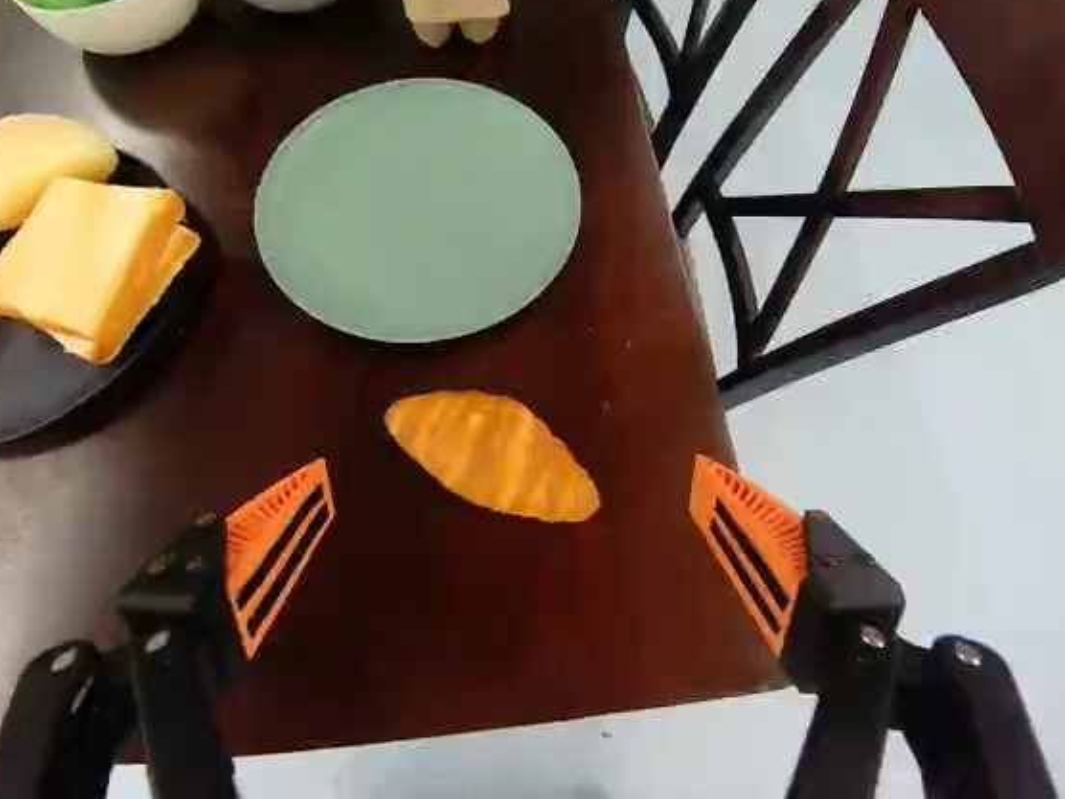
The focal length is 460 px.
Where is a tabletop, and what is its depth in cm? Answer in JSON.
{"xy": [456, 637], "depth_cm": 26.7}
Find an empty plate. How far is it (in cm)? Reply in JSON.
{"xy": [418, 211], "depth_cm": 37.0}
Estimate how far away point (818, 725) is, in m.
0.086
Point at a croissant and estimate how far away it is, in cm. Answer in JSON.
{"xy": [495, 455], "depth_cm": 26.3}
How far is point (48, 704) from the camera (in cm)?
8.9
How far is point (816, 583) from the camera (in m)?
0.110
